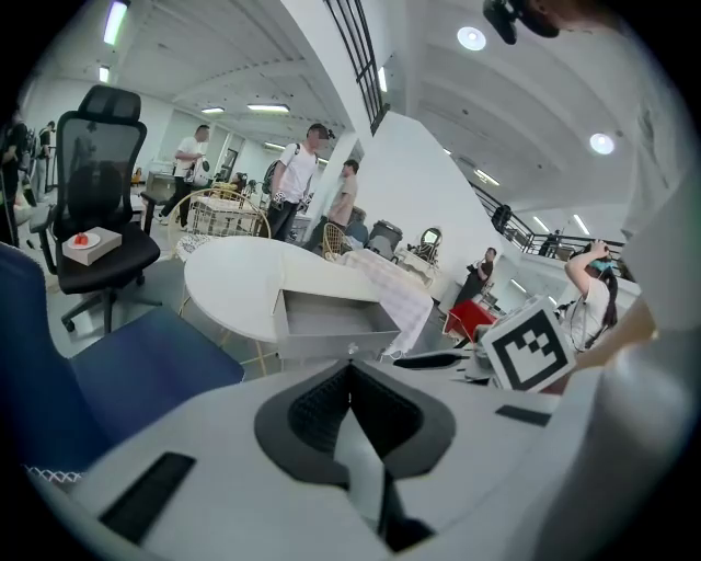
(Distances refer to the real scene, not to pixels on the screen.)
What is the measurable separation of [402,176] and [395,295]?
134.38 inches

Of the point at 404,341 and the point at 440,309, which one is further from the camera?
the point at 440,309

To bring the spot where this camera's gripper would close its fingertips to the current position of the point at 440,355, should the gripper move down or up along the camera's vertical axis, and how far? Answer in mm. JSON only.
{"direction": "down", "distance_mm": 44}

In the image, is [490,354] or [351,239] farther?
[351,239]

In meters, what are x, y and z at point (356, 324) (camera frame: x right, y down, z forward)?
(0.013, 0.103, 0.381)

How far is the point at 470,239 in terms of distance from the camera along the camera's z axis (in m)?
3.256

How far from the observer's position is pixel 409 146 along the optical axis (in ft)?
9.899

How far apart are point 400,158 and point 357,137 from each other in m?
1.122

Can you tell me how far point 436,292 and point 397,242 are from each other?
1607mm

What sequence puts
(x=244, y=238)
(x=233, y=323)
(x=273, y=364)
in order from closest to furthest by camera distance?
(x=233, y=323) < (x=244, y=238) < (x=273, y=364)

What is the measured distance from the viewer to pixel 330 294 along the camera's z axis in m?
0.317

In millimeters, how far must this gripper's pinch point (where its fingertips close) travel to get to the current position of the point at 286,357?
165

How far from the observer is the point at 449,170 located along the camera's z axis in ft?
9.711

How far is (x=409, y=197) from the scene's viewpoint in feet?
10.907

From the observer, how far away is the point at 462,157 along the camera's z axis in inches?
202.57

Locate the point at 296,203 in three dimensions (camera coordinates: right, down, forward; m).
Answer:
(-0.579, -0.829, 1.620)

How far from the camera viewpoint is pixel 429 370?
154 mm

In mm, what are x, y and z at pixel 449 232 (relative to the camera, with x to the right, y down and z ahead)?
(2215, -1084, 3318)

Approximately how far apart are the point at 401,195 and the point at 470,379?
12.880ft

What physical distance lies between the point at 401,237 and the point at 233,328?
10.491 ft

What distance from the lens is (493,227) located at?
3076mm

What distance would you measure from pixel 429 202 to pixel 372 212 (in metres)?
1.293

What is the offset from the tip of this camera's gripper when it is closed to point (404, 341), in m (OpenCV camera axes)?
(0.336, 0.332, 0.886)

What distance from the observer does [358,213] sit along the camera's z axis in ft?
10.103

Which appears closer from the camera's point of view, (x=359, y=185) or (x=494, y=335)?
(x=494, y=335)

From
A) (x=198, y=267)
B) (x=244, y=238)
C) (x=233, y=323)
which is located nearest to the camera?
(x=233, y=323)

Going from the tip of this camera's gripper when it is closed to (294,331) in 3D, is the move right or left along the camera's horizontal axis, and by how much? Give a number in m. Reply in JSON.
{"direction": "left", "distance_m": 0.110}
